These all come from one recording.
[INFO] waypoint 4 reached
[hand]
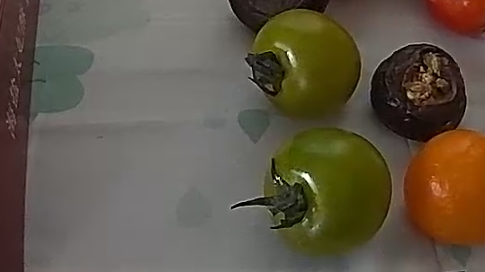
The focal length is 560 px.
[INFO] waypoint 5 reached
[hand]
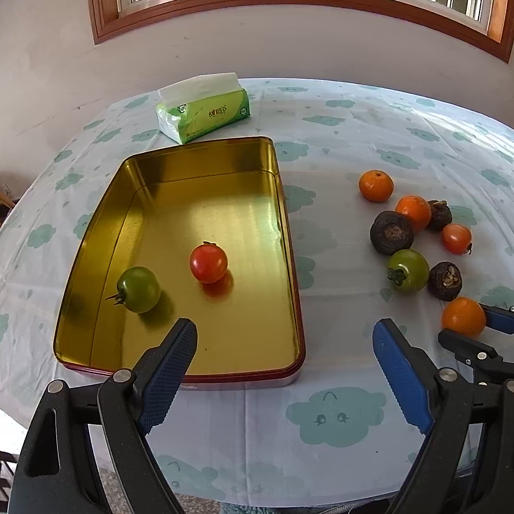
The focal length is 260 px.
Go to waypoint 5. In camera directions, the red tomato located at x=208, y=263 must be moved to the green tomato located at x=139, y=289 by 5.1 centimeters left, 2.0 centimeters down and 2.1 centimeters back.
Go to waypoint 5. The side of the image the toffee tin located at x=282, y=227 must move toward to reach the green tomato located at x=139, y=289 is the left.
